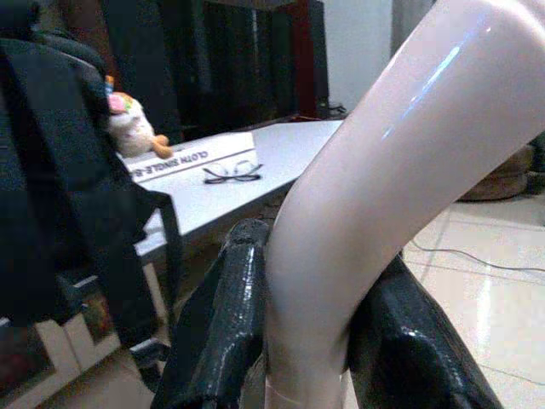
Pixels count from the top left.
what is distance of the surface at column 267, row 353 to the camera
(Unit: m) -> 0.074 m
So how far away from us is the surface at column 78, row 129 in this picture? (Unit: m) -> 0.298 m
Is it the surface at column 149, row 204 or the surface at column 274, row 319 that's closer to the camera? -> The surface at column 274, row 319
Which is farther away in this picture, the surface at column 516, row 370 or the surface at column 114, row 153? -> The surface at column 516, row 370
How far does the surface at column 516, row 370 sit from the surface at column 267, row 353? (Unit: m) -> 1.180 m
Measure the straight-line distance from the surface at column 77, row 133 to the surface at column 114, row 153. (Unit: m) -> 0.150 m
